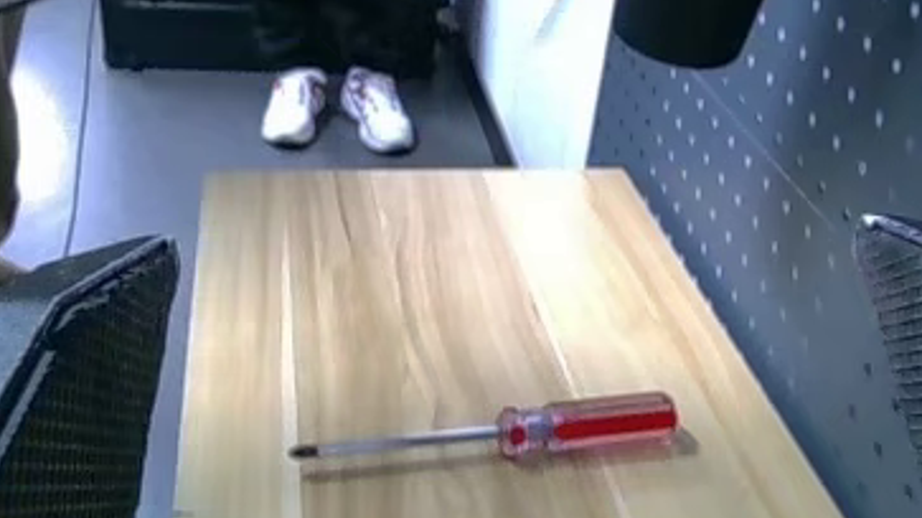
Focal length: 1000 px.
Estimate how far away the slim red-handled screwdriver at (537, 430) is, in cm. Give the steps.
Physical size ~ 17.1 cm
Edges: (298, 459), (674, 414)
Size in the image = sqrt((674 - 298)**2 + (459 - 414)**2) = 379 px
Depth = focal length * physical size / size in the image = 1000 * 17.1 / 379 = 45.1 cm
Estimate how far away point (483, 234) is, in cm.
61.5
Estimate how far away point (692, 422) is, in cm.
48.0
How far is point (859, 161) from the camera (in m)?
0.43
